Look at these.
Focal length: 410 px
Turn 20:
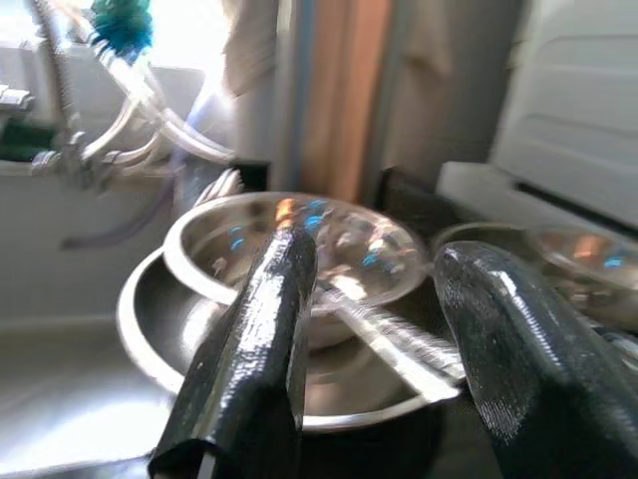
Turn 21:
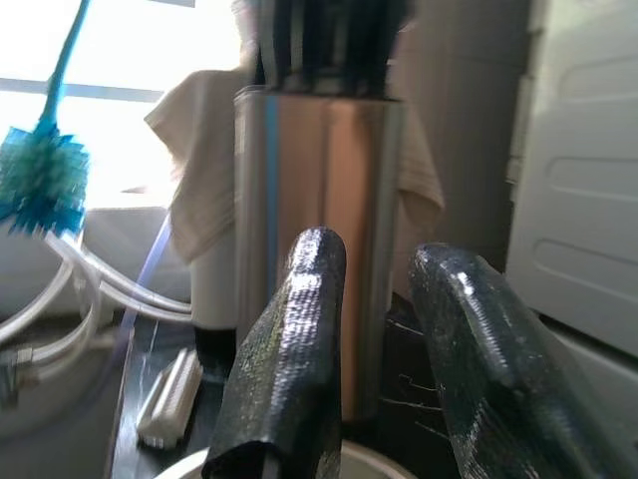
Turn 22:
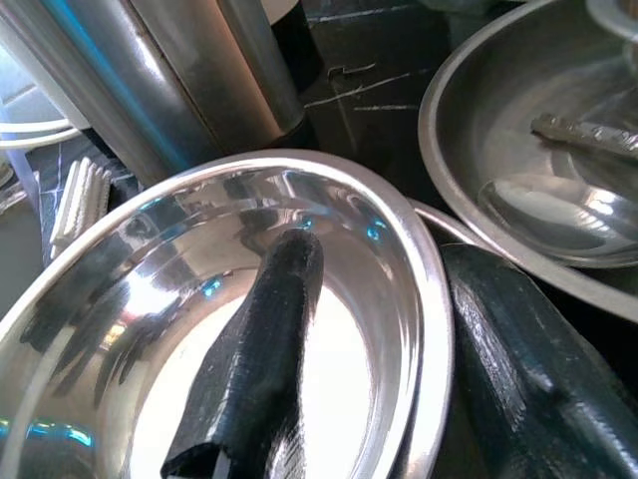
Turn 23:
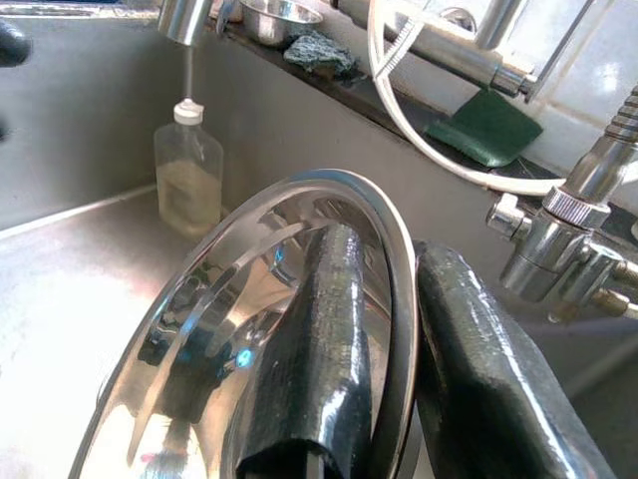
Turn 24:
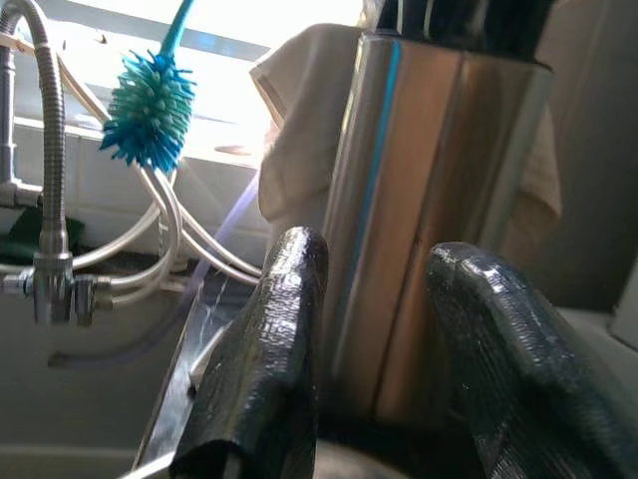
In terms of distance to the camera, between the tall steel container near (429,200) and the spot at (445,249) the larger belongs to the tall steel container near (429,200).
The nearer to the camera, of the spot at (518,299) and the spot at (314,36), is the spot at (518,299).
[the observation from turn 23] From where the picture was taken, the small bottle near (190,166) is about 451 millimetres away.
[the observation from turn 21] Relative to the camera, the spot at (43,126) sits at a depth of 297 millimetres.
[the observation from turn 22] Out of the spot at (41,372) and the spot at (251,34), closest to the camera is the spot at (41,372).
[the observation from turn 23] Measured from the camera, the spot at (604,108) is 295 millimetres away.
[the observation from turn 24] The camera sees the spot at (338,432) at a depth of 256 millimetres.
